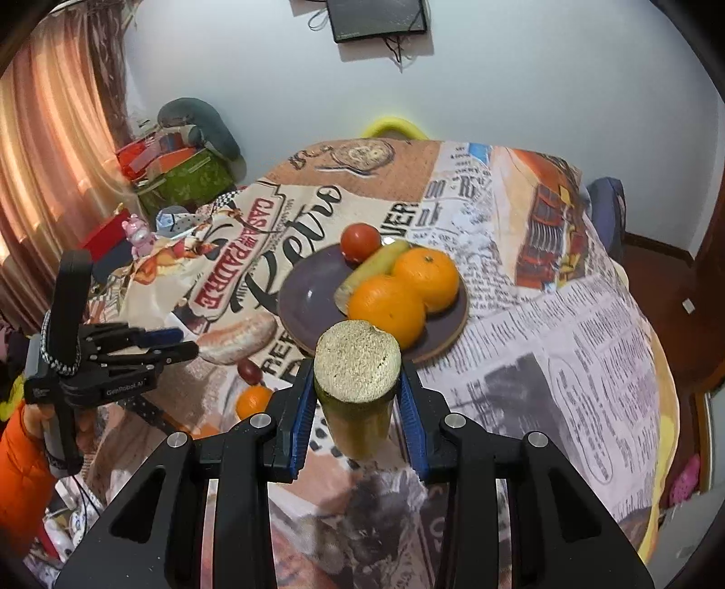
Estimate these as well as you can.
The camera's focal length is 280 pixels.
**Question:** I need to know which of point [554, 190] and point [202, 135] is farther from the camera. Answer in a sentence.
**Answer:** Out of point [554, 190] and point [202, 135], the one further from the camera is point [202, 135].

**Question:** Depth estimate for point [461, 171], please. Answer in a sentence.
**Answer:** Judging by eye, point [461, 171] is 437 millimetres from the camera.

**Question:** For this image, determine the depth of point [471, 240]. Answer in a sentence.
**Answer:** Judging by eye, point [471, 240] is 340 millimetres from the camera.

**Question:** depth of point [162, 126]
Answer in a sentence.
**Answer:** The estimated depth of point [162, 126] from the camera is 1174 millimetres.

